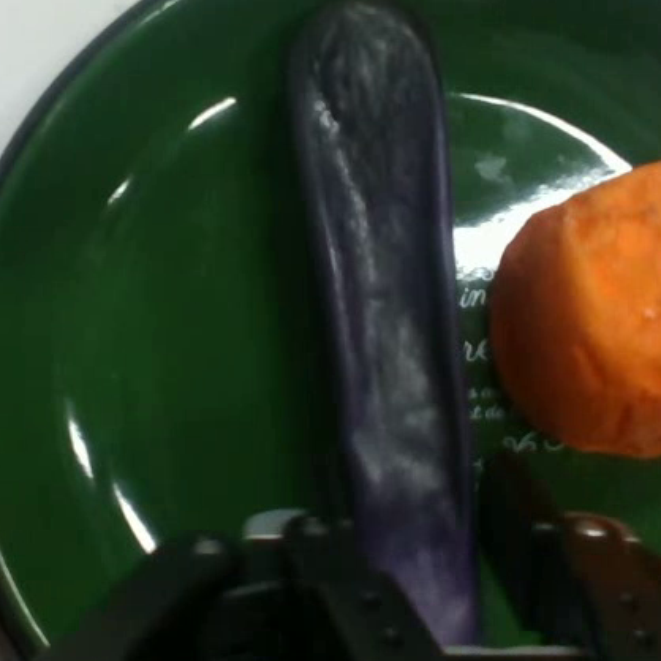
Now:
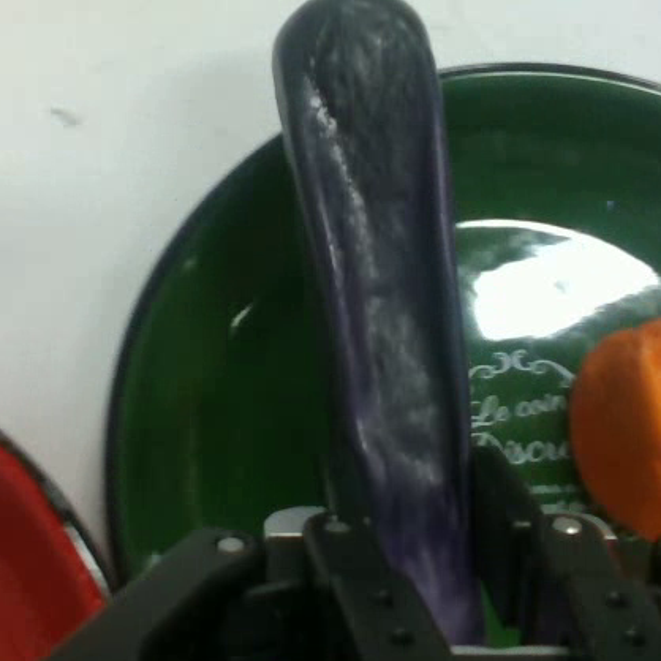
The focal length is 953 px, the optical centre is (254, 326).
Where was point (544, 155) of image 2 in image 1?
[470, 12]
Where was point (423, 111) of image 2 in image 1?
moved
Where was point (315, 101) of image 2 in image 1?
moved
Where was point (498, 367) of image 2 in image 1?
hidden
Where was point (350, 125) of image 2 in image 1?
moved
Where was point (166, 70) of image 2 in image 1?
out of view
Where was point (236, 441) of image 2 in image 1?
[111, 343]
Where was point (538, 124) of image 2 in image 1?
out of view
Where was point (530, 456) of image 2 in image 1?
hidden
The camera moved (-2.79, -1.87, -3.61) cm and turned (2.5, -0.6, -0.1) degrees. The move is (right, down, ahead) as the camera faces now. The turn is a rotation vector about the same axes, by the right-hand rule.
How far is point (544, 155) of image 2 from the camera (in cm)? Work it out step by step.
Same point in image 1: (470, 12)
Lens distortion: small
Corrected for the turn = (470, 12) rotated by (-2.5, 0.6, 0.1) degrees = (478, 57)
Parallax in y = 57 - 155 = -98 px
Pixels from centre = 57 - 326 = -269 px
Depth = (focal length * move down - pixels from centre * move ahead) / parallax = (953 * (-1.87) - (-269) * (-3.61)) / (-98) = (-1782.11 - 971.09) / (-98) = -2753.2 / (-98) = 28.1 cm
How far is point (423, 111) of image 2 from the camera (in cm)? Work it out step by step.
Same point in image 1: it moved, so can't triangulate
Depth ≈ 18.7 cm
